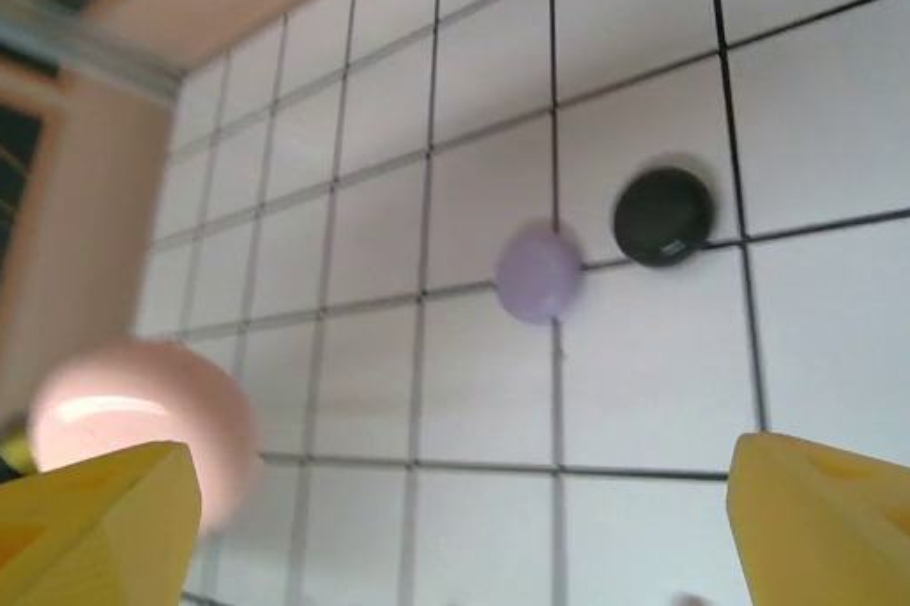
> Quick check: width of the lilac round case? Round it. Don't guess: give 'n/a' if it isn't shown.
about 5 centimeters
